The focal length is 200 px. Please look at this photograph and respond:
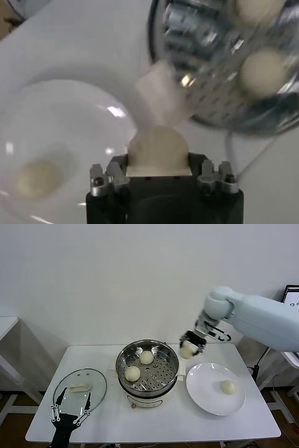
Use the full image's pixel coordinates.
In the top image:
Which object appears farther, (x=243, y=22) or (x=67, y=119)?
(x=67, y=119)

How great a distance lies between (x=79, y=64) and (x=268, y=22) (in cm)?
36.9

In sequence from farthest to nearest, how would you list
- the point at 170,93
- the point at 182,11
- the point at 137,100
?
the point at 137,100
the point at 182,11
the point at 170,93

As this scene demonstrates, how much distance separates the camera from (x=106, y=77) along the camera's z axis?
17.56 inches

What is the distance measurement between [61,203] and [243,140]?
47.0 centimetres

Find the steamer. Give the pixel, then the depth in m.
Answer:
(201, 92), 0.334 m

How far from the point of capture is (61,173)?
0.441 m

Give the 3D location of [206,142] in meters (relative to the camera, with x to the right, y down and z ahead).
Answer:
(0.145, 0.076, 0.504)

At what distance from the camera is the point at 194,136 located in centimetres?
49.7

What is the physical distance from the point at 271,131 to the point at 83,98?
1.140 feet

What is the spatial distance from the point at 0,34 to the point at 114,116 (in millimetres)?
1001

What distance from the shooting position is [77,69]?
433 mm

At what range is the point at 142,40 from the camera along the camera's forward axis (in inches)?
17.87

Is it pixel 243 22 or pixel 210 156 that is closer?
pixel 243 22

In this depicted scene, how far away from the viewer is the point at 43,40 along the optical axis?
0.415 metres

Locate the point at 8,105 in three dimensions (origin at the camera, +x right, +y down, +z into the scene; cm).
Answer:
(-27.2, -1.2, 39.0)

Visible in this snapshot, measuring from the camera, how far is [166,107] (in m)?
0.274

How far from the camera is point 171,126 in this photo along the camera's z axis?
0.923ft
